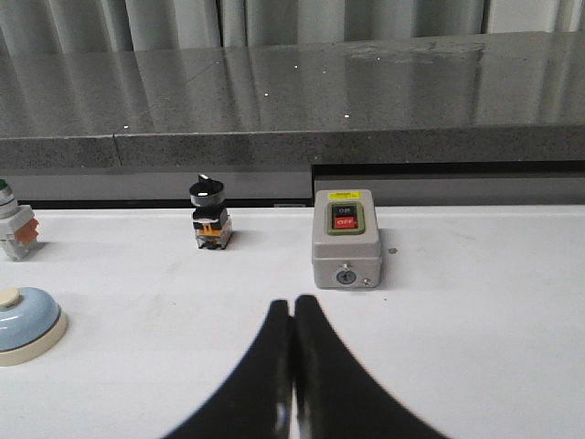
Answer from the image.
Estimate the camera's range to the spot at pixel (x=97, y=253).
[a] 12 inches
[b] 30 inches
[c] 19 inches
-> [c]
Roughly how far is the spot at pixel (x=97, y=253) from the spot at pixel (x=458, y=324) in the actual scene?
[a] 14 inches
[b] 24 inches
-> [a]
Estimate the distance from the camera to the spot at pixel (x=78, y=28).
[a] 44 inches
[b] 195 inches
[c] 21 inches
[d] 92 inches
-> [a]
Find out if the spot at pixel (x=458, y=324) is farther than 6 inches from the camera
[a] No
[b] Yes
-> [b]
Could you check which is nearer to the camera, the spot at pixel (x=548, y=236) or the spot at pixel (x=324, y=300)?
[a] the spot at pixel (x=548, y=236)
[b] the spot at pixel (x=324, y=300)
-> [b]
What's the depth to the spot at pixel (x=207, y=190)?
[a] 35 inches
[b] 9 inches
[c] 17 inches
-> [c]
